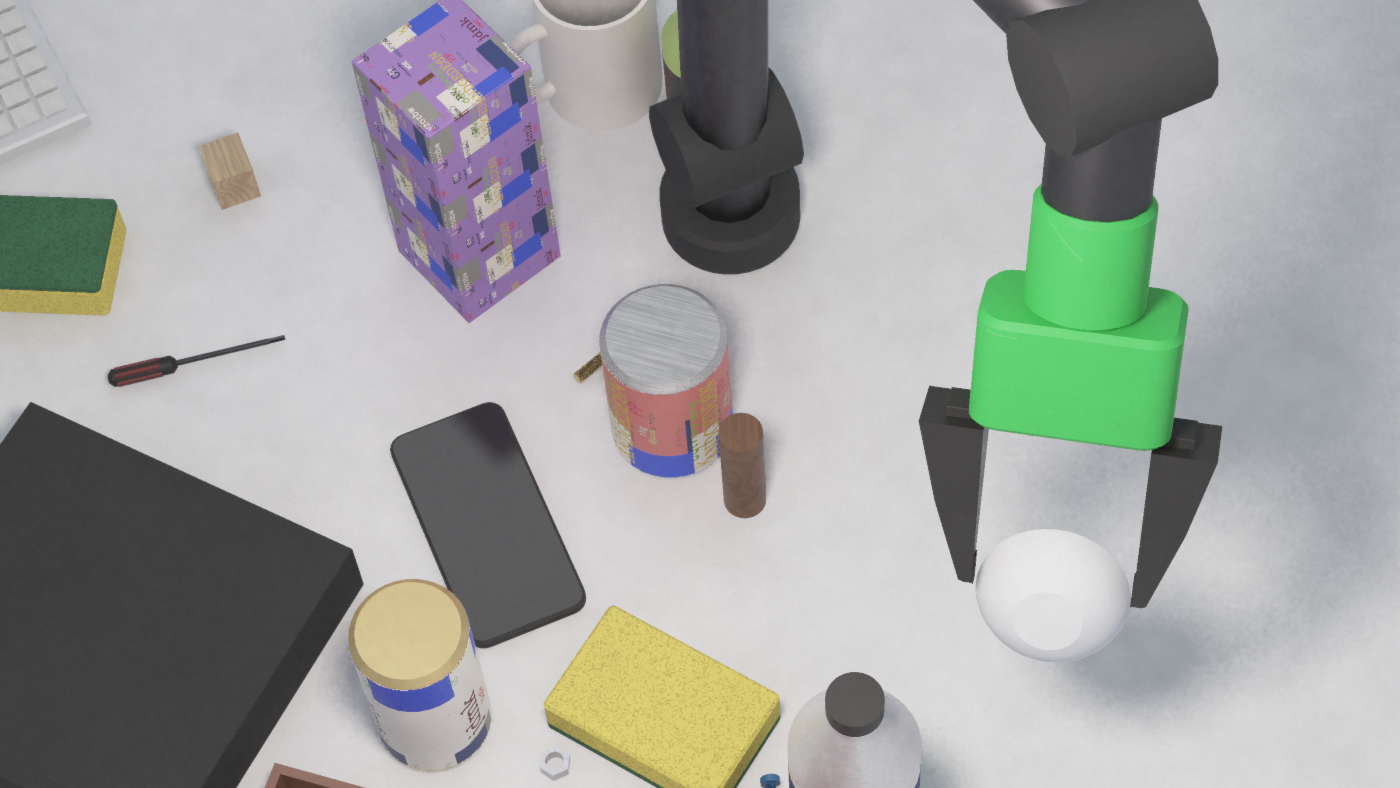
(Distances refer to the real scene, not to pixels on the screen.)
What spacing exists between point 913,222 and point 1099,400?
0.47m

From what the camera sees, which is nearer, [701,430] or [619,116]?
[701,430]

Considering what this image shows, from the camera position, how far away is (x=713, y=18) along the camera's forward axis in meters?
1.59

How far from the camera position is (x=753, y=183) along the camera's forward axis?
5.772 feet

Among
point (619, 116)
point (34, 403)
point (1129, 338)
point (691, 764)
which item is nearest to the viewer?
point (1129, 338)

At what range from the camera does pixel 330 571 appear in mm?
1664

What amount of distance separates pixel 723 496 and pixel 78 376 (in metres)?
0.41

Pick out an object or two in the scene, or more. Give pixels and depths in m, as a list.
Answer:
- bottle (854, 738): 1.461 m
- phone (488, 524): 1.720 m

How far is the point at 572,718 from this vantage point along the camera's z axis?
5.351ft

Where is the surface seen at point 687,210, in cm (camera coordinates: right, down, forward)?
(-0.8, -11.4, 179.2)

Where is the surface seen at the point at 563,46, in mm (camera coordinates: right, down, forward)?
(-85, -216, 1797)

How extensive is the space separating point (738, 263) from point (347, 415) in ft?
0.85

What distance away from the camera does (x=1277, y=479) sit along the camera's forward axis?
172.1 cm

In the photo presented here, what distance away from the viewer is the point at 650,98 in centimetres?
186.4

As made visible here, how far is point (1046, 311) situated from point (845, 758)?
10.44 inches

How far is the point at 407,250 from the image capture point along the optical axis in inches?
71.22

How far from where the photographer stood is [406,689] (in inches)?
60.98

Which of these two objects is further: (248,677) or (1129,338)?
(248,677)
